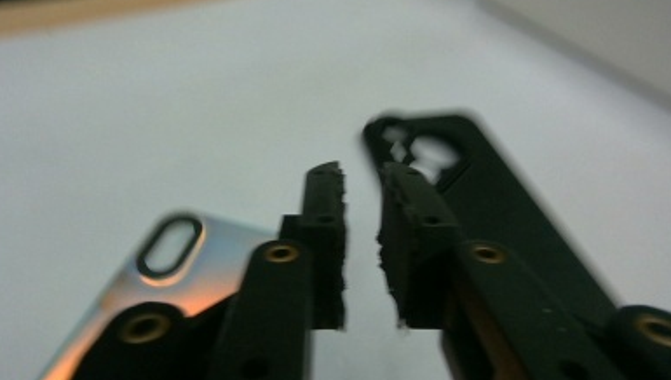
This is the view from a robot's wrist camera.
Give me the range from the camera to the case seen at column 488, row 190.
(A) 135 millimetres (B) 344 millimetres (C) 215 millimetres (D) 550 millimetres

C

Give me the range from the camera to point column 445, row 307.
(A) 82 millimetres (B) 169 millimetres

A

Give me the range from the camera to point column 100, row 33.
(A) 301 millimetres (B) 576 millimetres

A

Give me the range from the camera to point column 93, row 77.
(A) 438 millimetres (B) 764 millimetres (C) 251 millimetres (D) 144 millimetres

C

